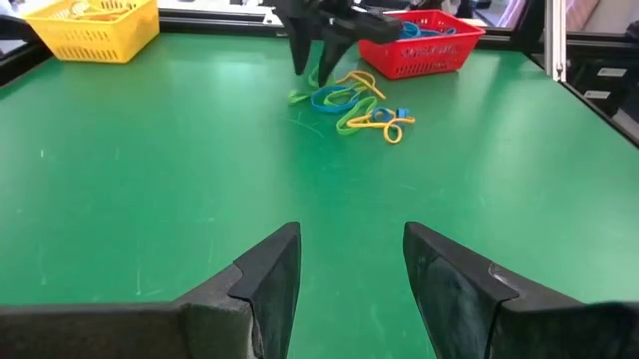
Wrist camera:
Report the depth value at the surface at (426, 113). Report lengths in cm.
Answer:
~38.0 cm
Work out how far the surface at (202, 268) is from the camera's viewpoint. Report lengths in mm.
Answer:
~213 mm
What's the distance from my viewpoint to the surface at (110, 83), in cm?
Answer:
~39.2 cm
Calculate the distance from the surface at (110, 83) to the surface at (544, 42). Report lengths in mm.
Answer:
~620 mm
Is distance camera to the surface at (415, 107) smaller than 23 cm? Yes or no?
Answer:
no
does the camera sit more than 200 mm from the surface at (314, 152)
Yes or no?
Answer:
yes
